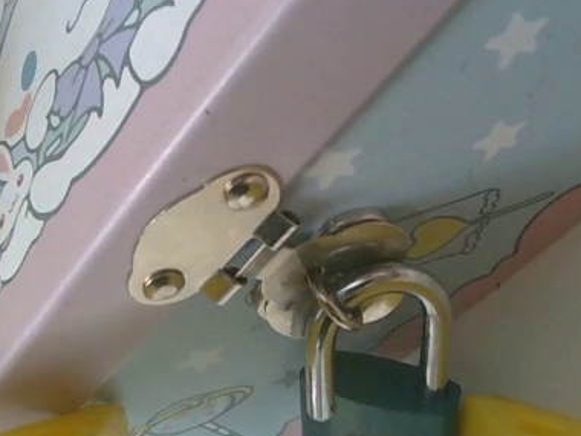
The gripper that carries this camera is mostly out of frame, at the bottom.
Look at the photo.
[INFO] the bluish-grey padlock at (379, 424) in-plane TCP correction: Right by 12 millimeters, up by 7 millimeters.
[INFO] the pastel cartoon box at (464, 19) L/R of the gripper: Right.
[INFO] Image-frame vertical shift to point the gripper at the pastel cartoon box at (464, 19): Up.
